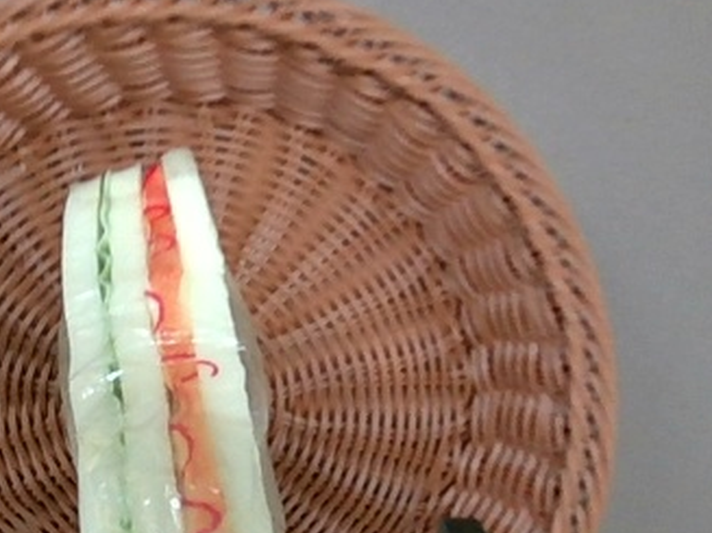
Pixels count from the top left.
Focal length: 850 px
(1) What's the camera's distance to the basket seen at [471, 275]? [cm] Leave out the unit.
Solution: 31.5
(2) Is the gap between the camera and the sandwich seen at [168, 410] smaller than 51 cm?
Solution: Yes.
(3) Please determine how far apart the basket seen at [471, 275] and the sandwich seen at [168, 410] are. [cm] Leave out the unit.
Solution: 14.1
